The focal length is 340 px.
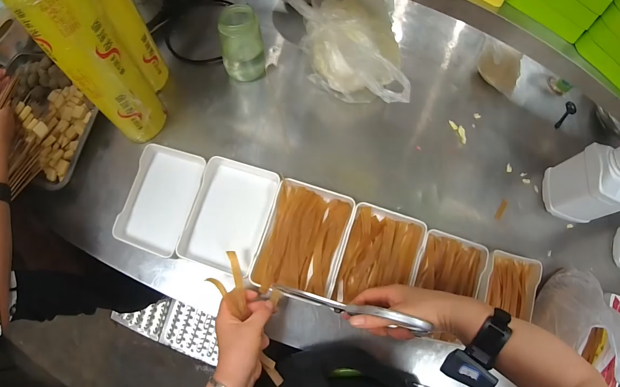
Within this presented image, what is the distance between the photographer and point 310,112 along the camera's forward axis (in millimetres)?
570

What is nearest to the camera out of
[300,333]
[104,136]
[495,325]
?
[495,325]

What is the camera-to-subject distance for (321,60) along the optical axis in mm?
511

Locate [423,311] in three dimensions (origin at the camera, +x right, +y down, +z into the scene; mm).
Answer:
(131, 134, 352)

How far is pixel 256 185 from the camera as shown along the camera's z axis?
51.7 centimetres

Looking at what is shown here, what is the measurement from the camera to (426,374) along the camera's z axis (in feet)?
1.498

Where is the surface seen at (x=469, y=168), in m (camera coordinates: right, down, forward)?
(0.288, -0.048, 0.559)

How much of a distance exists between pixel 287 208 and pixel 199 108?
25.2 centimetres

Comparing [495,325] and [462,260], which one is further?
[462,260]

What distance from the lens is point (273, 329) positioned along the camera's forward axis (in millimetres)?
472

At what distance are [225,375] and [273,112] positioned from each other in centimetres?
42.4

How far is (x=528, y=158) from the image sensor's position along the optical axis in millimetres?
575

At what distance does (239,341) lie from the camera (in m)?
0.374

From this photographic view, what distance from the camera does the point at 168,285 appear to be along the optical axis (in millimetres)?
482

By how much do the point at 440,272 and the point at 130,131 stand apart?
55.7 centimetres

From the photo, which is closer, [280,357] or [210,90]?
[280,357]

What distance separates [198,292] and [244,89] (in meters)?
0.365

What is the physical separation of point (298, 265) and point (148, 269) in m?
0.245

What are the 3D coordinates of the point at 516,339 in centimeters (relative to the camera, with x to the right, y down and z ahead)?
(22.7, 15.5, 28.9)

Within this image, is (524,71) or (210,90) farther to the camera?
(524,71)

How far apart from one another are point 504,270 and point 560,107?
45.8cm

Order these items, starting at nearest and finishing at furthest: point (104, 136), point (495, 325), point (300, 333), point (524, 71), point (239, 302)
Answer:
point (495, 325), point (239, 302), point (300, 333), point (104, 136), point (524, 71)

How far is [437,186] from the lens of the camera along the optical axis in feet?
1.793
